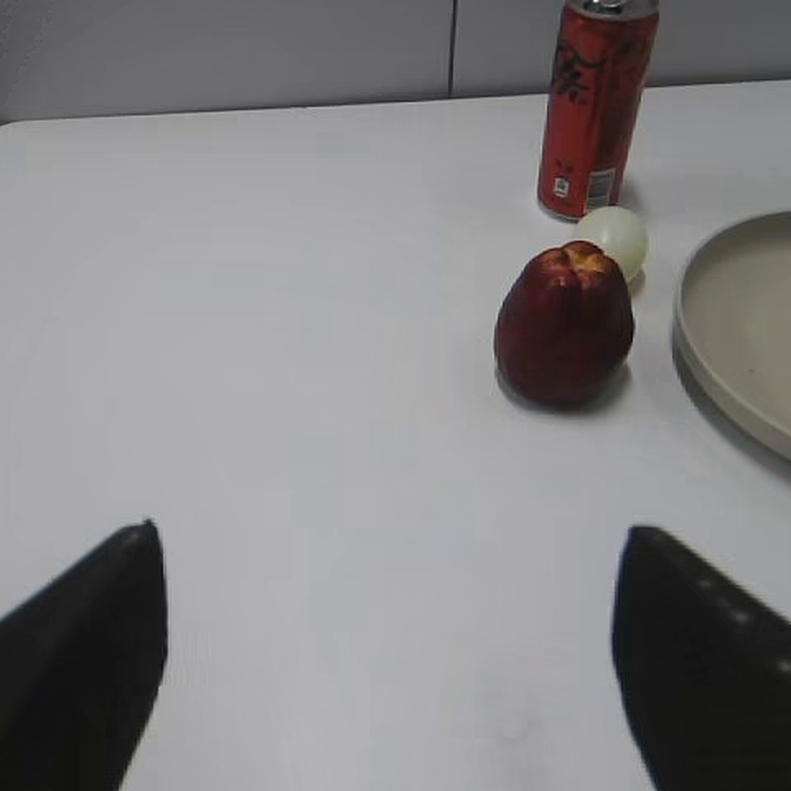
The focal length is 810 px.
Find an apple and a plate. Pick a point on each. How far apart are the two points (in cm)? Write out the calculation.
Apple: at (566, 323), depth ≈ 41.8 cm
Plate: at (765, 381), depth ≈ 45.8 cm
Offset in the image plane ≈ 12.5 cm
Depth offset = 45.8 − 41.8 = 4.0 cm
Total distance = √(offset in the image plane² + depth offset²) = √(12.5² + 4.0²) = 13.1 cm
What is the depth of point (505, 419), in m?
0.450
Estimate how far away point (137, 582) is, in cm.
10.6
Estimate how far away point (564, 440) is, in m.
0.439
